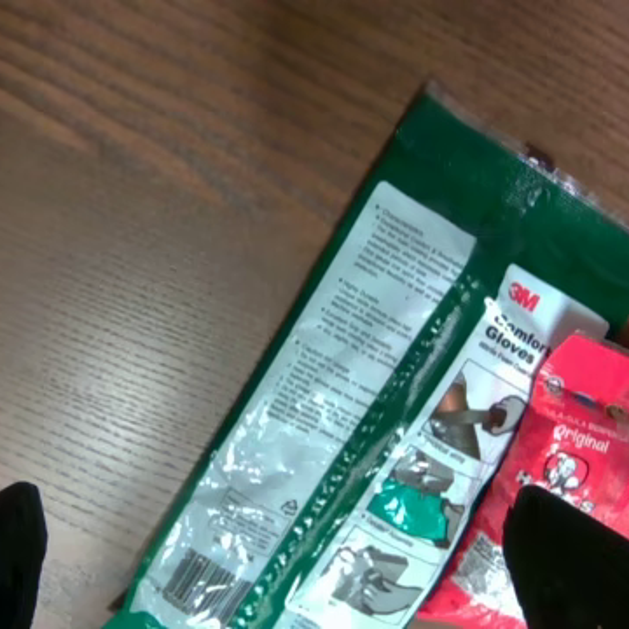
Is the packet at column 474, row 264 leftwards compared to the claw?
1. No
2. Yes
1.
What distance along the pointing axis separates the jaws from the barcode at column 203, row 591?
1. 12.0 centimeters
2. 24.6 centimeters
1.
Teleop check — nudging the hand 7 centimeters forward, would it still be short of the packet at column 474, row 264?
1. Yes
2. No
1.
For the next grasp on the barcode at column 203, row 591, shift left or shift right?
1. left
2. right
1.
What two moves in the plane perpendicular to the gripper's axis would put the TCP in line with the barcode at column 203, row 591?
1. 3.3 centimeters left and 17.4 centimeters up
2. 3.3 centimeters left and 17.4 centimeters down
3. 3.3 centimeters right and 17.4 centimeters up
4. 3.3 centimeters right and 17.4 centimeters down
2.
